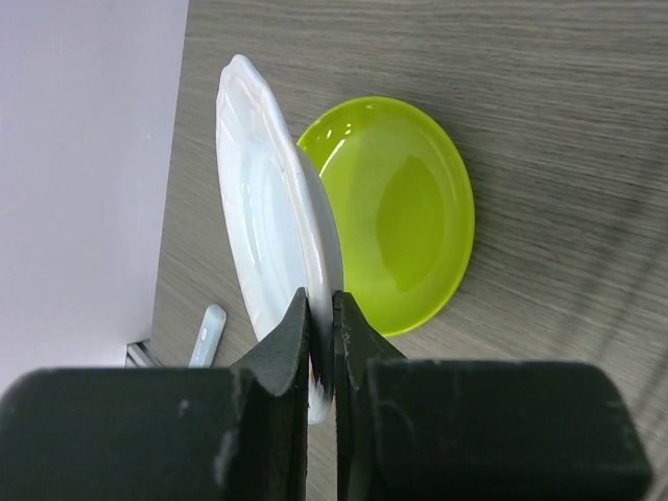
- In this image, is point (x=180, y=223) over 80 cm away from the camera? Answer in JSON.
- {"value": false}
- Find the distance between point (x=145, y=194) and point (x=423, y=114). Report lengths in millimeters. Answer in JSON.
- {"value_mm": 347}
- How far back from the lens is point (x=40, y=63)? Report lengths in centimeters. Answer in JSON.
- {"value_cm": 34.5}
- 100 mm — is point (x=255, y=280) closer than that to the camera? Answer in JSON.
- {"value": false}
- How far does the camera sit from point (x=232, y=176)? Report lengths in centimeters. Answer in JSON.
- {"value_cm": 20.5}
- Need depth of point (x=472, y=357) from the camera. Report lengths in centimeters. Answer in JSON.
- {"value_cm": 23.8}
